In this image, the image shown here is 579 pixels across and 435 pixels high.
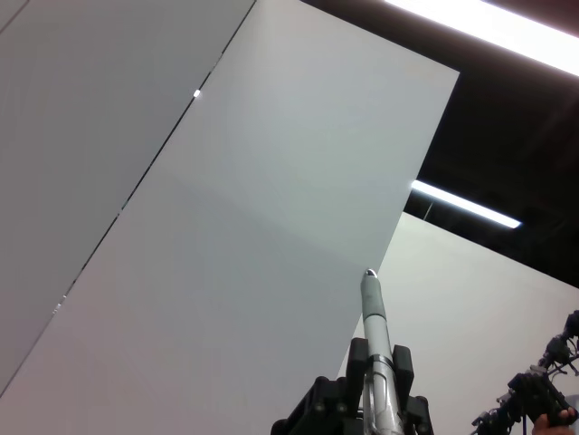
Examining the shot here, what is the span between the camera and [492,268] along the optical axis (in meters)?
3.303

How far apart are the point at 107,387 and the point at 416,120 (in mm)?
659

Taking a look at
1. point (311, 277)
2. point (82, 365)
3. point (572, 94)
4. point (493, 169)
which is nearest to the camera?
point (82, 365)

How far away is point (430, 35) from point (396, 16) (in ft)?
0.689

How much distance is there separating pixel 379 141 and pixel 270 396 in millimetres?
459

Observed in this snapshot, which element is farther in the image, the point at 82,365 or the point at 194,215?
the point at 194,215

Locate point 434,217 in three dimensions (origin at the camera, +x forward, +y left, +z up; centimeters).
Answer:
(430.5, -118.0, 1.9)

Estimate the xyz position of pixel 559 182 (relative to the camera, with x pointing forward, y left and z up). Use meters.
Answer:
(3.613, -1.793, 0.245)

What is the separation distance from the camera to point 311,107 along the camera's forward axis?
95.8cm

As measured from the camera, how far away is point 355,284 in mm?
856

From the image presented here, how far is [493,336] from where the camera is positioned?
3.135m

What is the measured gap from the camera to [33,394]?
73.9 cm

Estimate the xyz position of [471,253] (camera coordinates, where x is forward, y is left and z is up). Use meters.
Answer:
(3.319, -1.129, -0.197)

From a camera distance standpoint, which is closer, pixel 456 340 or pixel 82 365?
pixel 82 365

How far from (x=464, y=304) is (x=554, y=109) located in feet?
3.972

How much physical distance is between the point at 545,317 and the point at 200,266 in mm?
2959

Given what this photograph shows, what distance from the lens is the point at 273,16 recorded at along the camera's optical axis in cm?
102.2

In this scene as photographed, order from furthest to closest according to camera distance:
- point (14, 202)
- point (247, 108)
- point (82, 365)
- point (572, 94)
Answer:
point (572, 94), point (247, 108), point (82, 365), point (14, 202)

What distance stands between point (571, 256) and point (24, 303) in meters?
4.221

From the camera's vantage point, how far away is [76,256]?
77.6cm

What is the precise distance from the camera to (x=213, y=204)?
2.859 ft

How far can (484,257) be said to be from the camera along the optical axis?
10.903 feet

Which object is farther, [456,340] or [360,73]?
[456,340]
